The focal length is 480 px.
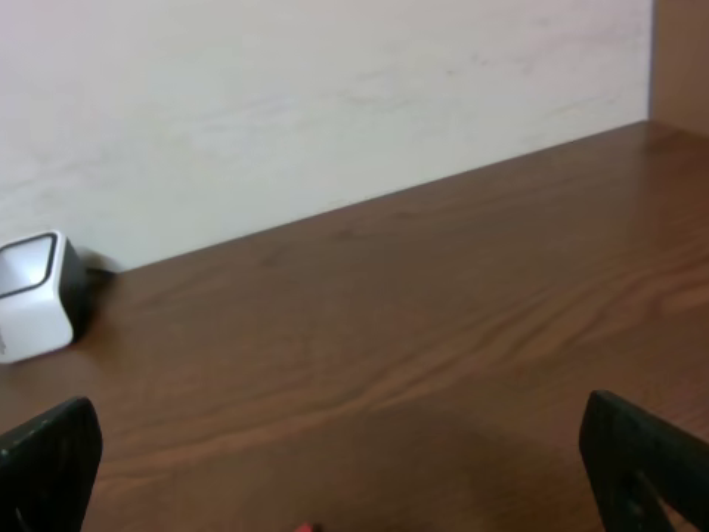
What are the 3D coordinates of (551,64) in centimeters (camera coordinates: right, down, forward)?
(24.0, -24.6, 59.2)

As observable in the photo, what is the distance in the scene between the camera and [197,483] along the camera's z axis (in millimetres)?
299

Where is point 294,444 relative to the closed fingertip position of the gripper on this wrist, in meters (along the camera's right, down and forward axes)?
(-0.035, 0.081, 0.216)

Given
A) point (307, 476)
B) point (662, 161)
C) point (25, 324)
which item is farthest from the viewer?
point (662, 161)

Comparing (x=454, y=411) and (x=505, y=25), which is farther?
(x=505, y=25)

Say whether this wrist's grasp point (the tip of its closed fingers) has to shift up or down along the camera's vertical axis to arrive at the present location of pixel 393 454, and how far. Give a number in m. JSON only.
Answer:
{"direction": "down", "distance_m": 0.079}

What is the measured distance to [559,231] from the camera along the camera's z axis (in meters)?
0.464

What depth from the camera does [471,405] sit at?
1.016 ft

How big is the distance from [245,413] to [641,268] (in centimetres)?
32.9

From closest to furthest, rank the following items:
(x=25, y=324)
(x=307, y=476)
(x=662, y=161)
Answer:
(x=307, y=476), (x=25, y=324), (x=662, y=161)

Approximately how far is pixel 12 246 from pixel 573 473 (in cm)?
55.6

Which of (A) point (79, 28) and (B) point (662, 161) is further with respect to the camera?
(B) point (662, 161)

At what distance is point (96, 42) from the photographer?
1.555ft

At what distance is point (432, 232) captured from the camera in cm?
51.3

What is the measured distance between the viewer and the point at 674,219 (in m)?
0.441

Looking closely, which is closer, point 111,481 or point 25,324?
point 111,481

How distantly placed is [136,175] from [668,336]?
0.530 metres

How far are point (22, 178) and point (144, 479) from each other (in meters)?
0.392

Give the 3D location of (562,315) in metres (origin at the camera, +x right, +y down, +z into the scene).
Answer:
(0.154, 0.037, 0.363)

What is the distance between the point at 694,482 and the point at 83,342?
51.6 cm

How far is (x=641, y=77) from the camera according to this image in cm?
62.6

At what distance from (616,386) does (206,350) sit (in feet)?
1.028

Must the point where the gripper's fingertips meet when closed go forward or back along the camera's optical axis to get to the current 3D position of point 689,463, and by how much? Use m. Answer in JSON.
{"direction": "back", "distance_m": 0.025}

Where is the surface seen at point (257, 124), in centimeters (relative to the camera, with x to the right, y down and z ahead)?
(-11.2, -16.2, 54.6)

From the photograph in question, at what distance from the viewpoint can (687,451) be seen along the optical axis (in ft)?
0.233

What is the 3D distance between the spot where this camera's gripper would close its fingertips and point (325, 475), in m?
0.212

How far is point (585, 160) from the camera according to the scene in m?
0.584
